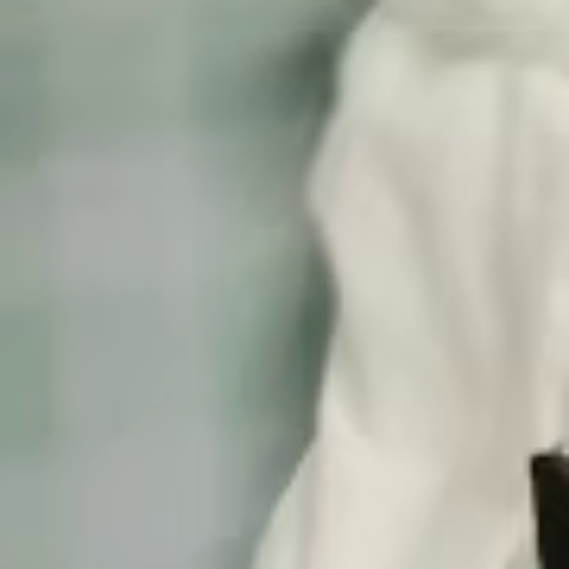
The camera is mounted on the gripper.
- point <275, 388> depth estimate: 38.3 cm
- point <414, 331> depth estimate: 36.8 cm
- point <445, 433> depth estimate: 36.0 cm
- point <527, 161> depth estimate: 36.6 cm
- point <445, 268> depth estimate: 36.9 cm
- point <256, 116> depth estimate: 40.8 cm
